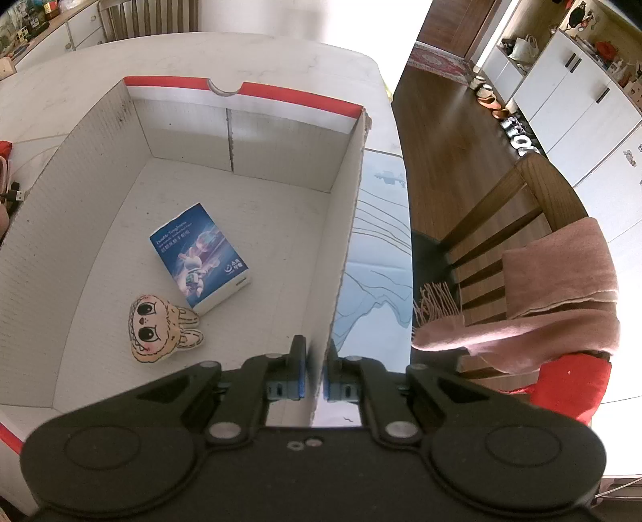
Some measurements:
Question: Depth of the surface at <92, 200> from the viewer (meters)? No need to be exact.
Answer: About 0.20 meters.

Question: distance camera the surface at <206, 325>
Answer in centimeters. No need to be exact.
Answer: Approximately 22 centimeters.

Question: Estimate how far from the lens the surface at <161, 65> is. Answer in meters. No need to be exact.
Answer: 0.33 meters from the camera.

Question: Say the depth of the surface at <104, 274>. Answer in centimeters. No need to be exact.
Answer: Depth: 22 centimeters.

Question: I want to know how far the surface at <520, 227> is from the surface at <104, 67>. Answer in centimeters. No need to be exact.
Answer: I'd say 89 centimeters.

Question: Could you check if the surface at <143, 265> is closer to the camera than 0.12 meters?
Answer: no

